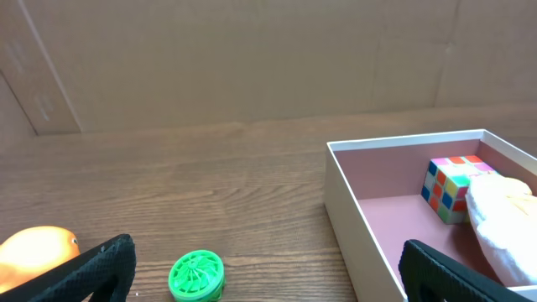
**Question:** The green wheel: which way does the cube near (451, 171) have to move to get there, right or left? Format: JSON
**Answer:** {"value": "left"}

**Question:** Based on this camera view, which vertical direction (down or up) increases the gripper's clearance from the green wheel? Format: JSON
**Answer:** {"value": "up"}

**Question:** Is the cube near (451, 171) down or up from the green wheel as it appears in the image? Format: JSON
**Answer:** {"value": "up"}

